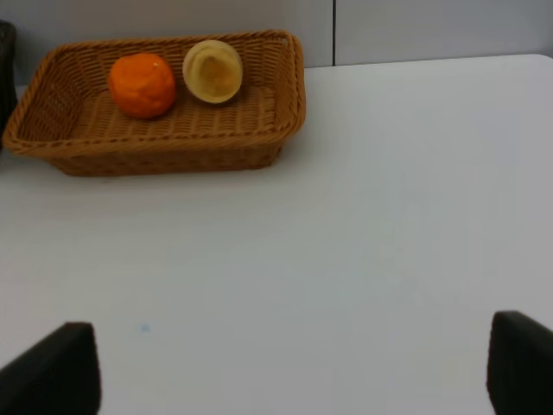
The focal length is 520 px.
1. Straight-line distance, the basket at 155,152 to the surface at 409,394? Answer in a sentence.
The distance from the basket at 155,152 to the surface at 409,394 is 0.303 meters.
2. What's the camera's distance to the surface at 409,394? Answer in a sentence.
Measured from the camera, the surface at 409,394 is 0.361 meters away.
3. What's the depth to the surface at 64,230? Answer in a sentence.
Seen from the camera, the surface at 64,230 lies at a depth of 0.497 meters.
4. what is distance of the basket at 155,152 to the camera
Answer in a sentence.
The basket at 155,152 is at a depth of 0.493 meters.
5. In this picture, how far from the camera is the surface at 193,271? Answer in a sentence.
Looking through the camera, the surface at 193,271 is about 0.452 meters away.
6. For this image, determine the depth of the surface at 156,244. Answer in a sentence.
The range from the camera to the surface at 156,244 is 0.477 meters.
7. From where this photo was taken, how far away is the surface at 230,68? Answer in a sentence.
In camera coordinates, the surface at 230,68 has a depth of 0.562 meters.
